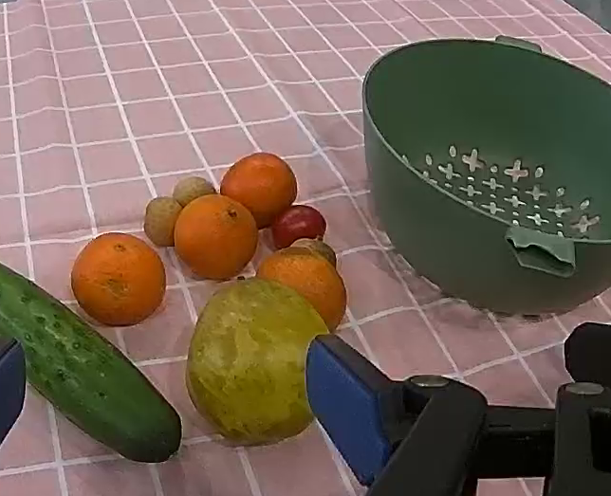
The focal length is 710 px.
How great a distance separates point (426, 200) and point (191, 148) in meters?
0.188

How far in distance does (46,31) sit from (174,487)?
0.427m

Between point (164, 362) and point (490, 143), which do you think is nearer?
point (164, 362)

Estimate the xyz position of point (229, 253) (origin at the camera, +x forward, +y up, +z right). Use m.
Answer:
(0.352, -0.003, -0.038)

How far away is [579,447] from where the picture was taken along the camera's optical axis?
0.083m

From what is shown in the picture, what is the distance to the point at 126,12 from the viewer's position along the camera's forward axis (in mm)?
593

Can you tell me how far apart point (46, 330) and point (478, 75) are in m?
0.316

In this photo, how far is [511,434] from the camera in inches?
3.91

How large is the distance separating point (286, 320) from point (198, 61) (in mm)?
324

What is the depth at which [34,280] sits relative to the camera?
0.349 m

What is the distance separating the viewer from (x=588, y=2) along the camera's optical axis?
1916 mm

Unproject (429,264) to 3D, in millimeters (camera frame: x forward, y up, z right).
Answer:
(354, -9, 63)

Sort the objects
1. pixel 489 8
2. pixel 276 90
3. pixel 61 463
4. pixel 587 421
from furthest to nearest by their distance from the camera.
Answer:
pixel 489 8
pixel 276 90
pixel 61 463
pixel 587 421

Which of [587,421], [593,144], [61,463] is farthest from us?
[593,144]

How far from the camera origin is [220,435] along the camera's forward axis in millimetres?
299

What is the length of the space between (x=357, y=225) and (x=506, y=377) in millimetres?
127

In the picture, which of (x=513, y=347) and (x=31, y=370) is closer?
(x=31, y=370)

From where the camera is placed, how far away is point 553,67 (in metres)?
0.438

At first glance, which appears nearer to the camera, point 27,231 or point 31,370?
point 31,370

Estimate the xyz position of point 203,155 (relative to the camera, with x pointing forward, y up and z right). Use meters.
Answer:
(0.448, 0.060, -0.065)

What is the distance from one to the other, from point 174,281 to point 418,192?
135mm

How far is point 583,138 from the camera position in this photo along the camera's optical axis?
0.440 metres

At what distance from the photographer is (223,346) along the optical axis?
0.271 meters
